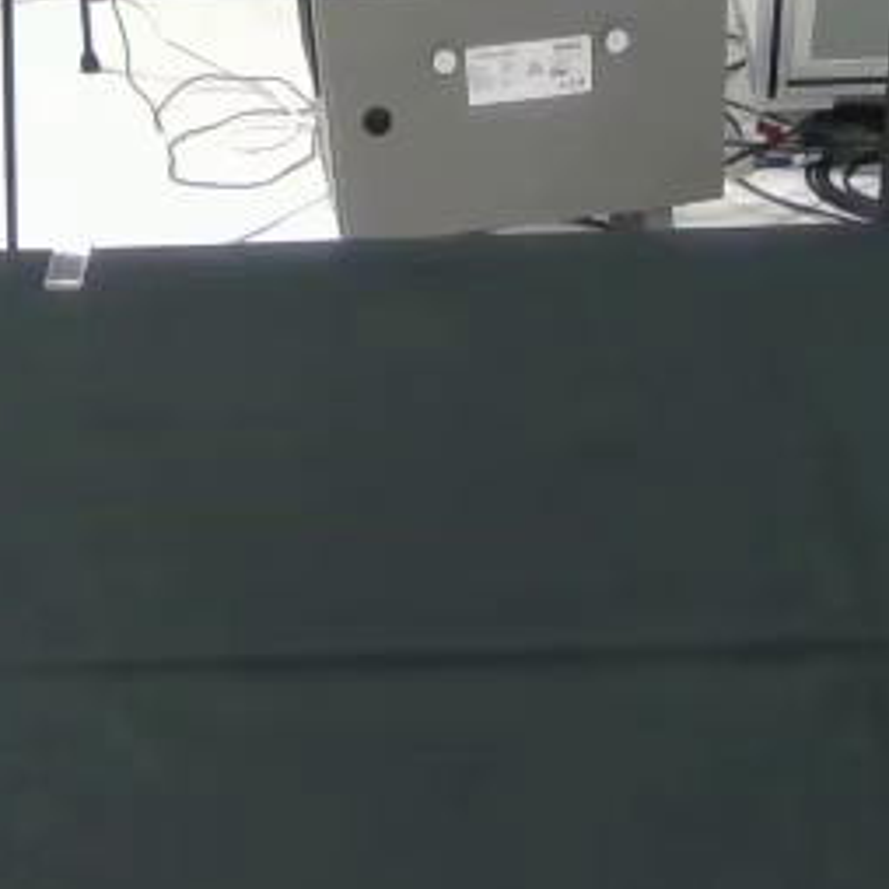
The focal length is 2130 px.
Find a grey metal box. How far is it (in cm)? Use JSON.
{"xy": [516, 64], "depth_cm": 204.8}
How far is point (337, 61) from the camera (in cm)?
201.6
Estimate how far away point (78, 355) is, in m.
0.975
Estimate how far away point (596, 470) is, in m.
0.901
